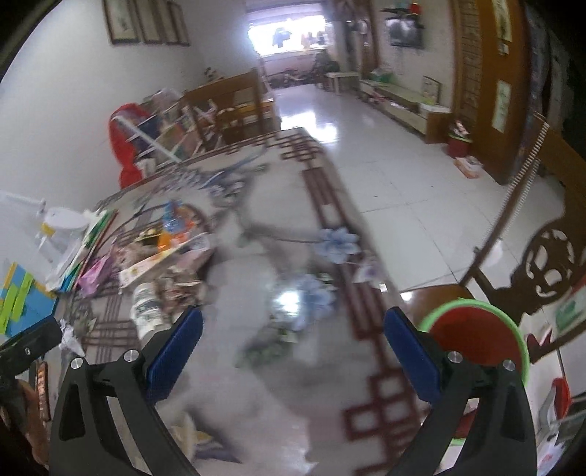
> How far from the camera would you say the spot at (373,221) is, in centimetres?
135
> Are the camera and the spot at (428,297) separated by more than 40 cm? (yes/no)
Yes
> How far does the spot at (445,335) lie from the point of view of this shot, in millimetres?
336
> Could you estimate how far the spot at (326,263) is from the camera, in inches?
12
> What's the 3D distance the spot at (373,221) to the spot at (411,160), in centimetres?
95
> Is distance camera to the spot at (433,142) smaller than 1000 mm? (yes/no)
No
